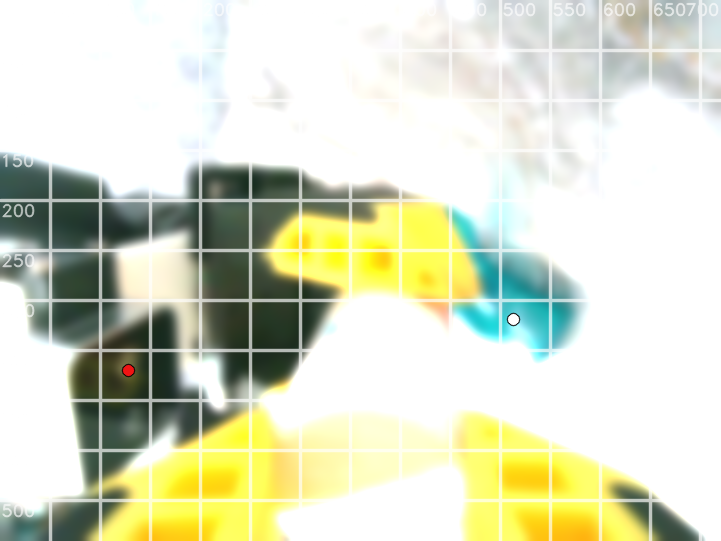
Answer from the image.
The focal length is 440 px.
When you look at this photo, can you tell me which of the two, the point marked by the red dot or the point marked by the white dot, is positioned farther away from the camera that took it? the point marked by the white dot
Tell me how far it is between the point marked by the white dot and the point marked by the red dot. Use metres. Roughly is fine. 0.20 meters
